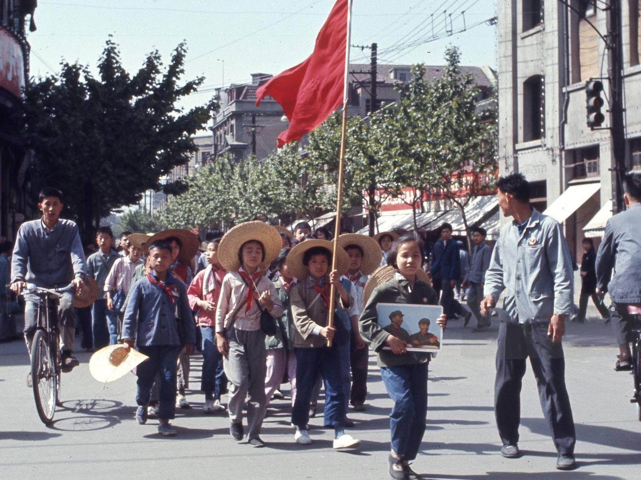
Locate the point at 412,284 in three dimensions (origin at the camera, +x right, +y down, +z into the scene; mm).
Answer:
(603, 293, 6910)

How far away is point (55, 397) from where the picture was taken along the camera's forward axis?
9.14m

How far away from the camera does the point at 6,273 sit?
19.1 m

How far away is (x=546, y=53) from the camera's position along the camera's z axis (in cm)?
2889

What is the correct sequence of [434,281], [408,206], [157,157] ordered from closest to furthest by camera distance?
[434,281] → [157,157] → [408,206]

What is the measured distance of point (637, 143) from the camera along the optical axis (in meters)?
24.8

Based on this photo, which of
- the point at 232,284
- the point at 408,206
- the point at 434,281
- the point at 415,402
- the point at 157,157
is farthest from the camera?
the point at 408,206

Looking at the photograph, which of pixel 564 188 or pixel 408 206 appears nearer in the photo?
pixel 564 188

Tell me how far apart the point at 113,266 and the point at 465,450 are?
6319 mm

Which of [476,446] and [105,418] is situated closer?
[476,446]

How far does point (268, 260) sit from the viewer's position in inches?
336

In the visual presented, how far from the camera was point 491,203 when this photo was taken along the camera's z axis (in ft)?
127

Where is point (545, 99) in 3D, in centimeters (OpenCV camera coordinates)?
(627, -391, 2910)

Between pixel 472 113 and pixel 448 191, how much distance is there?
3.56 m

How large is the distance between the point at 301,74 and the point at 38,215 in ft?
85.3

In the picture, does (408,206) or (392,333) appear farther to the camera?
(408,206)

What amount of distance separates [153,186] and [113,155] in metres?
1.64

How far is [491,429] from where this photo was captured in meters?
8.47

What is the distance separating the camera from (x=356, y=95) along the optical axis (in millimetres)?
72661

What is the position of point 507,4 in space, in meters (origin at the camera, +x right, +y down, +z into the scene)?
(5.62, -7.11, 31.40)

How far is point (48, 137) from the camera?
25.8m

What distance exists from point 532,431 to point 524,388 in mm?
2634

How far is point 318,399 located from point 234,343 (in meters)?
2.65
